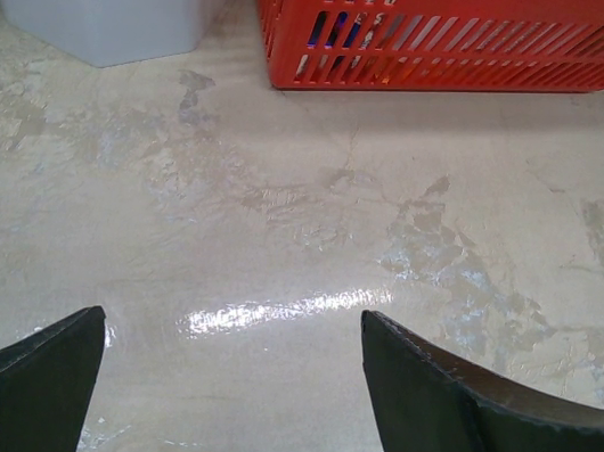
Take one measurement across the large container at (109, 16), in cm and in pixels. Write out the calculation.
True span ≈ 17.5 cm
Edge pixels: (7, 17), (213, 17)
Apparent span = 213 − 7 = 206 px
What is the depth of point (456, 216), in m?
0.407
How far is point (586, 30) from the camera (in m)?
0.362
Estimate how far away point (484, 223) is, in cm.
41.1
